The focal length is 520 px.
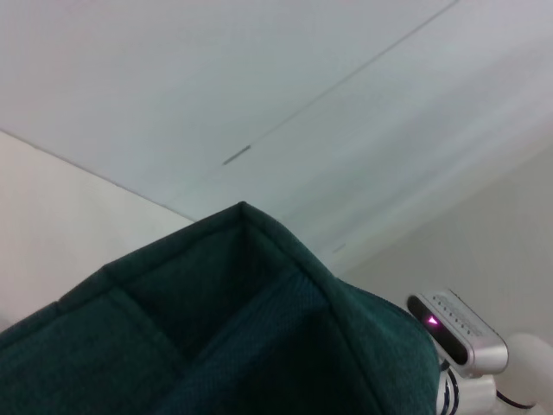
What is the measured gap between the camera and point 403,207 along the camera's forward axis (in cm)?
126.9

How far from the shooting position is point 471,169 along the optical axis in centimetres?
126.1

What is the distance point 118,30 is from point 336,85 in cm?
29.5

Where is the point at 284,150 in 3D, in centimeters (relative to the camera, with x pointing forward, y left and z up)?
(72.6, -1.9, 8.3)

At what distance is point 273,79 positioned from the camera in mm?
571

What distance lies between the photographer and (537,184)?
149.5 cm

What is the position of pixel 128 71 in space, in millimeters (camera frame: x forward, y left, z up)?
(466, 126, 122)

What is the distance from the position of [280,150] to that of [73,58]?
34.2cm

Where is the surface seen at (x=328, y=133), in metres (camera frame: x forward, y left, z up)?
(0.743, -0.082, 0.108)

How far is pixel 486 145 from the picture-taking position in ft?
3.74

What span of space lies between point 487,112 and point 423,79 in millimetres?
293

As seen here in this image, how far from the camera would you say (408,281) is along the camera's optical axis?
157.7 centimetres

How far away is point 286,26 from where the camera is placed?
0.51 m

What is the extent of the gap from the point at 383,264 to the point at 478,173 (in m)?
0.41

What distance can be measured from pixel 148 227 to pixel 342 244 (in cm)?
74.0

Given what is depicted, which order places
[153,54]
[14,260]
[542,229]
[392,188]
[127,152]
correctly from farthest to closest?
[542,229] → [392,188] → [127,152] → [153,54] → [14,260]

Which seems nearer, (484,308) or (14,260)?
(14,260)

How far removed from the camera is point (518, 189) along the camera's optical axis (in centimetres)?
150.7

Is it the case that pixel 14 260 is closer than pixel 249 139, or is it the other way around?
pixel 14 260

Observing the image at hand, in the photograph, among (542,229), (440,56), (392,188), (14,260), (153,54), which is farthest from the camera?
(542,229)

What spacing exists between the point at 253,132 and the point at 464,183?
873 mm

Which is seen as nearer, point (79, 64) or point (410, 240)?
point (79, 64)

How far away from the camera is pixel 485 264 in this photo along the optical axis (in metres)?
1.53
